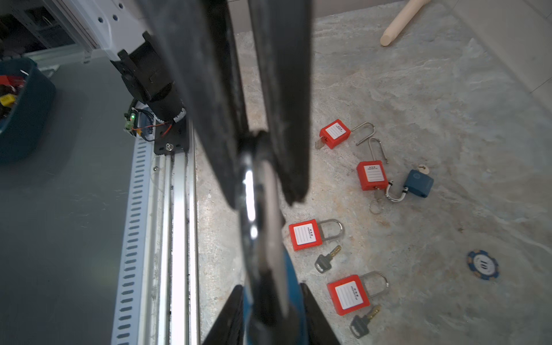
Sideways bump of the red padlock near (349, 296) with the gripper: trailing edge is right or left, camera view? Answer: left
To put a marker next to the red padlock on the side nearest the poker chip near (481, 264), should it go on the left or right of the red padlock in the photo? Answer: right
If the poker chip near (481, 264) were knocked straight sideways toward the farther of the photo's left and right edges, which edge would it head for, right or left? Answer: left
